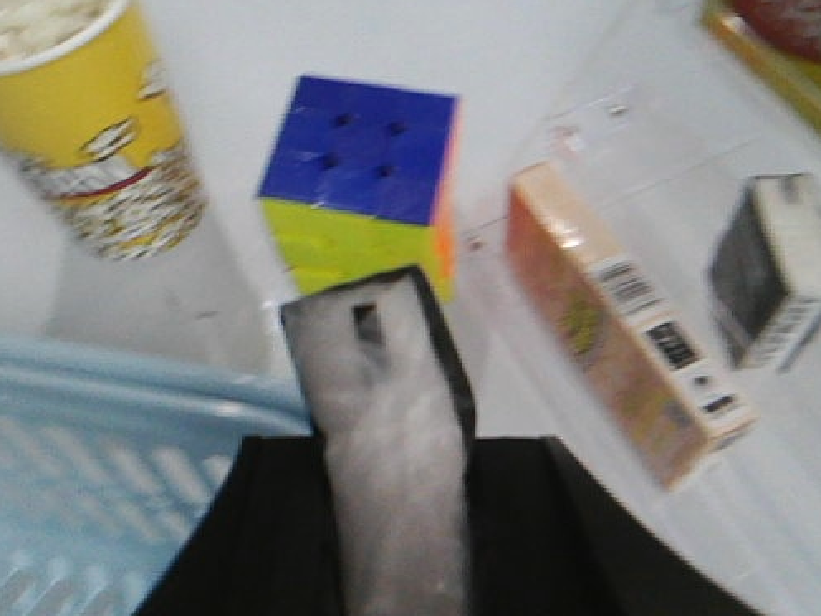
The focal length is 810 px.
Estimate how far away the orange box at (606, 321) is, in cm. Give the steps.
Actual size ≈ 15.0 cm
Opposite edges: (510, 198), (709, 452)
Apparent size = √((709 − 510)² + (452 − 198)²) = 323 px
Depth = focal length × actual size / apparent size = 810 × 15.0 / 323 = 37.6 cm
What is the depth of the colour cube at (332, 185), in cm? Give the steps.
Actual size ≈ 9.3 cm
Opposite edges: (261, 184), (449, 189)
Apparent size = √((449 − 261)² + (189 − 184)²) = 188 px
Depth = focal length × actual size / apparent size = 810 × 9.3 / 188 = 40.1 cm
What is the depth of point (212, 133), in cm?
53.8
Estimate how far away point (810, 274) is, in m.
0.298
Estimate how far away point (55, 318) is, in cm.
47.0
